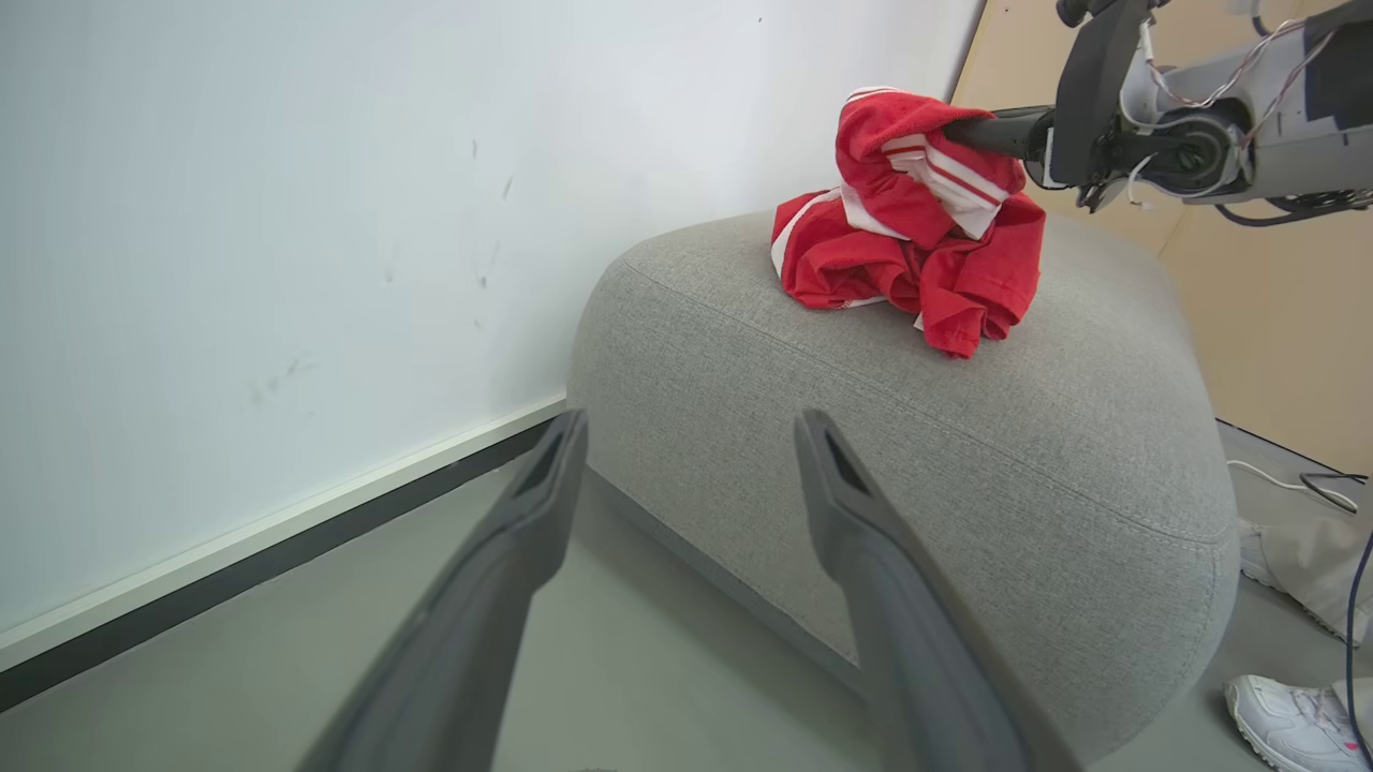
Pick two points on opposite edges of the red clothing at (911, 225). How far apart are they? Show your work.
Real size ≈ 13.3 cm
Endpoints: (894, 305), (938, 101)
Size in pixels = sqrt((938 - 894)^2 + (305 - 101)^2) = 209 px
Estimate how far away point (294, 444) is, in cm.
44.5
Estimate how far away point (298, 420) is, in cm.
43.9
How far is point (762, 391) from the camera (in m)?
0.398
